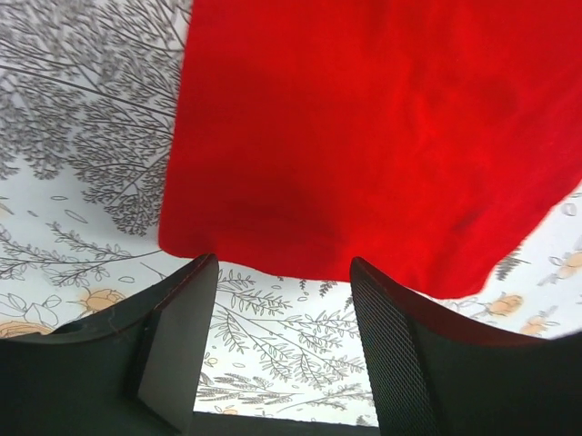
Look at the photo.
Prompt: how far do the fingers have to go forward to get to the red t-shirt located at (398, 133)
[millimetres] No need to be exact. Answer in JSON.
Response: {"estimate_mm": 29}

Prompt: Give the lateral move that would center the gripper on the red t-shirt. [millimetres] No need to be exact. Answer in JSON. Count left as positive.
Response: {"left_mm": -44}

